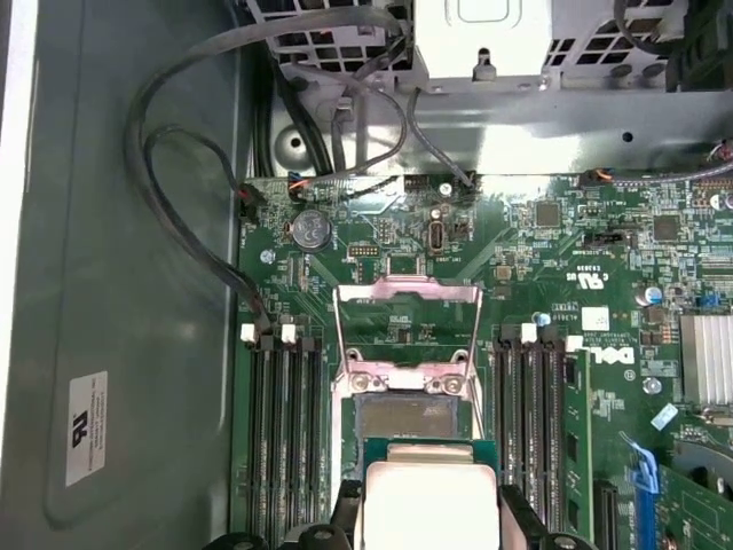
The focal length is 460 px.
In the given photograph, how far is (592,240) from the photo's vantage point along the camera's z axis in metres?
0.22

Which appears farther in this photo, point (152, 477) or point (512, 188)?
point (512, 188)

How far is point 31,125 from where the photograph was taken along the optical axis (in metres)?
0.11

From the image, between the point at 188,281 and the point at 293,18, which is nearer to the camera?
the point at 293,18

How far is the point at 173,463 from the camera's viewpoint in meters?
0.18

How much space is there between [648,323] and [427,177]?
13.2 centimetres

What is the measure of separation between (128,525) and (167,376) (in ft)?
0.17

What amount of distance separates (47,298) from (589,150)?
255 mm

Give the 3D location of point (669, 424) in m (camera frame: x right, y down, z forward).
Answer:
(0.147, 0.070, 0.219)

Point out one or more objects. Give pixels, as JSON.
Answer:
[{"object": "cpu cover", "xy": [407, 287]}]

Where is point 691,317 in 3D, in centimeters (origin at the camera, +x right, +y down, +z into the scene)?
(15.5, 1.8, 21.6)

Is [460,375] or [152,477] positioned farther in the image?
[460,375]

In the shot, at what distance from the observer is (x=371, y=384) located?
229 mm

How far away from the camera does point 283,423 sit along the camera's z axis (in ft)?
0.77

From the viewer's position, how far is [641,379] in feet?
0.73

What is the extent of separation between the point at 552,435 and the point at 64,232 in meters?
0.22

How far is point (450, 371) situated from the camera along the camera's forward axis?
0.739ft

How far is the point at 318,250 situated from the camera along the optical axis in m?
0.24
